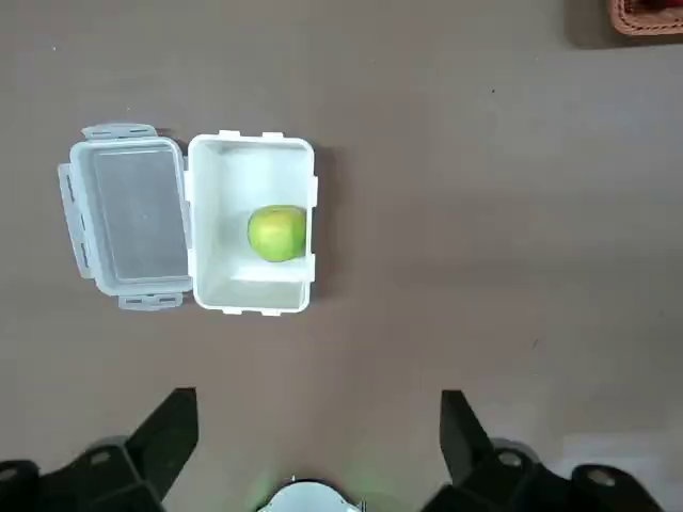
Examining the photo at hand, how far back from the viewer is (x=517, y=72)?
56.7 centimetres

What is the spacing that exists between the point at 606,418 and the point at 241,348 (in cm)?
62.9

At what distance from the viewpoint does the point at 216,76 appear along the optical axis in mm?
564

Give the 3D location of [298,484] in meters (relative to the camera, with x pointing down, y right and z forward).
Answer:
(0.385, -0.078, 0.710)

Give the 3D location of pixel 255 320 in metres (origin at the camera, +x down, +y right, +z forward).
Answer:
(0.092, -0.138, 0.651)

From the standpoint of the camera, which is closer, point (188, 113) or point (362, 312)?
point (188, 113)

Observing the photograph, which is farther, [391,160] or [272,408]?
[272,408]

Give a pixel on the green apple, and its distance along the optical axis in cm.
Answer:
[276, 234], 51.1 cm

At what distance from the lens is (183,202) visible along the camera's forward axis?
601 millimetres

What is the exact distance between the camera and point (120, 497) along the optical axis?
7.7cm

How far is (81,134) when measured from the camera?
0.58 meters

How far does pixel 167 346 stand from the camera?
0.66m

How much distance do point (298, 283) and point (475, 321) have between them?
286 mm

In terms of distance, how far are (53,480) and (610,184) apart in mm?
708

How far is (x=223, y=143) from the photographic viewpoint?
523mm

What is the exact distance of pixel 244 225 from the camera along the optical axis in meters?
0.61

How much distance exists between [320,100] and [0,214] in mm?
500

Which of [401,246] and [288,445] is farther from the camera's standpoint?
[288,445]
